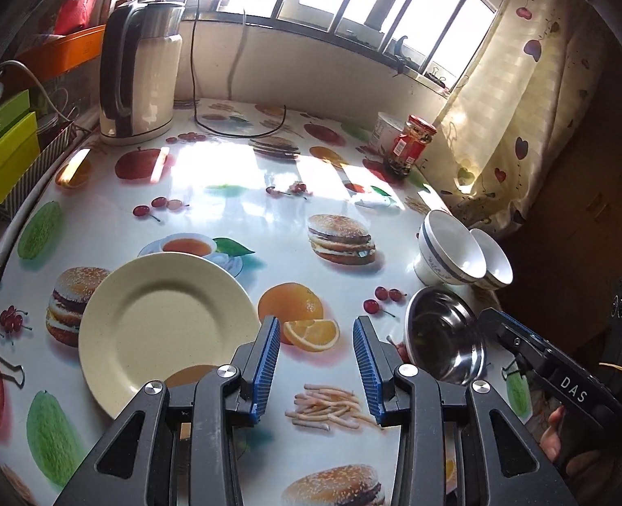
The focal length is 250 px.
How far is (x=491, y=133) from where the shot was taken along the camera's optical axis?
1.477ft

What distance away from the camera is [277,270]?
25.2 cm

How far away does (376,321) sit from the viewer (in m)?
0.253

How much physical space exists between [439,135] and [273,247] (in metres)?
0.572

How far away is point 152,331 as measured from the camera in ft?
0.503

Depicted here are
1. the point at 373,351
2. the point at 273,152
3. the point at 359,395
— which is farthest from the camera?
the point at 273,152

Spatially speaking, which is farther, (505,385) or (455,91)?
(455,91)

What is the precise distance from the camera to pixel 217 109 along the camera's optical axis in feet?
1.446

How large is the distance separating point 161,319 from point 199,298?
3.6 cm

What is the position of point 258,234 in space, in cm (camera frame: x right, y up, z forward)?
(-5.8, 2.1, 27.3)

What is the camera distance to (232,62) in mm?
423

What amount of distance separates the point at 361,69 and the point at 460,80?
26.6 cm

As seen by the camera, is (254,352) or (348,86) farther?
(348,86)

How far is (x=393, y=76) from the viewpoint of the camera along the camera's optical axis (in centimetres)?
49.0

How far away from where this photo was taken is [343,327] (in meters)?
0.237

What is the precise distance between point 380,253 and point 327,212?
0.090m

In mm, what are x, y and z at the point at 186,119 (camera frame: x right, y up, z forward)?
(-238, 256, 384)

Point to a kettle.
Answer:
[137,68]
